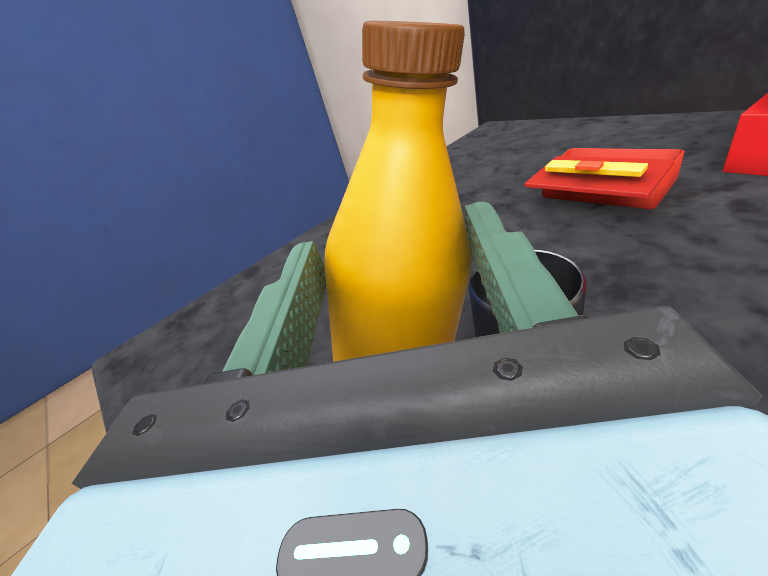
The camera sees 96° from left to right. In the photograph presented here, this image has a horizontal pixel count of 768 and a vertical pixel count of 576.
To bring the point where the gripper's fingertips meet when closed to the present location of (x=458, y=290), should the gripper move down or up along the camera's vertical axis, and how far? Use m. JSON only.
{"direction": "down", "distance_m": 0.021}

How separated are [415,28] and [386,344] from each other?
0.104 m

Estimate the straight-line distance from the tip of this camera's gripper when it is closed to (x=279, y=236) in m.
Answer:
2.562

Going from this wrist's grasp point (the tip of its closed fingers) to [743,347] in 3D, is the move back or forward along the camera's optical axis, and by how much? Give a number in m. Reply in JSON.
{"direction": "forward", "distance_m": 0.179}

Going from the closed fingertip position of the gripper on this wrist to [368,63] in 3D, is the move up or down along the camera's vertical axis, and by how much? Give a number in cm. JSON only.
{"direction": "up", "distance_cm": 4.6}

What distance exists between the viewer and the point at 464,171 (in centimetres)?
85.9

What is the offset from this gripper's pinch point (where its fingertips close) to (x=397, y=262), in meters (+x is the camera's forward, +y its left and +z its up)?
(-0.030, -0.001, -0.011)

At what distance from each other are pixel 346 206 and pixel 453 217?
1.55 inches

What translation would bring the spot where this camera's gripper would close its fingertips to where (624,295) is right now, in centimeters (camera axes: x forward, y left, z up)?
(26.7, -28.8, -2.9)

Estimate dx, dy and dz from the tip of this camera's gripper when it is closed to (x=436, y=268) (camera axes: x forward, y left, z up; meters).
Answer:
(-0.027, -0.016, -0.013)

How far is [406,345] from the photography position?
0.464 feet

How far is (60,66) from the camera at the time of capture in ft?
5.206

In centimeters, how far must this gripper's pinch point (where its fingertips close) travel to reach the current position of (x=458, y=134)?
193.7

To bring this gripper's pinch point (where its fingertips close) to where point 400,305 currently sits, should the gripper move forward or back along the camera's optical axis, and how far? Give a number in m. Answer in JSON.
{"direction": "back", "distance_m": 0.024}

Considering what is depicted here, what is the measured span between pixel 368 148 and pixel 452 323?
3.08 inches

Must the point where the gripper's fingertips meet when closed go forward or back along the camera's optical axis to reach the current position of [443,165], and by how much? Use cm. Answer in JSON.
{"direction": "back", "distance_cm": 3.4}

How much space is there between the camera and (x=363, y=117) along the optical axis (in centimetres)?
230.5

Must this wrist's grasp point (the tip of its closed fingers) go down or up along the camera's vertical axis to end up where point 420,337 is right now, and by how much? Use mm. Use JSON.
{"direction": "down", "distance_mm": 40}

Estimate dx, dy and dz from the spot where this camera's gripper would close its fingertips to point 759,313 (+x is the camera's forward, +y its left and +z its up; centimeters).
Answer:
(20.3, -38.2, -4.6)

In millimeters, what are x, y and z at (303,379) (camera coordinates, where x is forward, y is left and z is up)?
(68, 16, -18)
